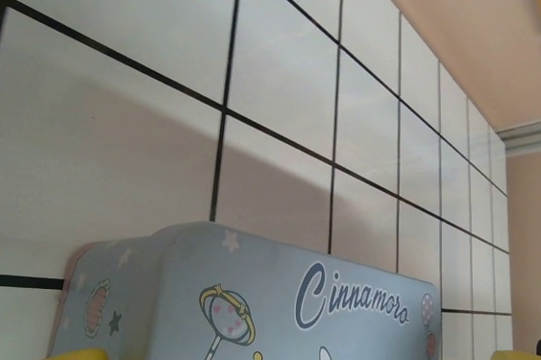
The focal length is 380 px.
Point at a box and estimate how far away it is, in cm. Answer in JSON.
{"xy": [277, 352], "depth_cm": 12.0}
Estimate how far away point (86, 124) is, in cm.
15.4
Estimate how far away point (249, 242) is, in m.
0.115
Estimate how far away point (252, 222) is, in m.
0.217
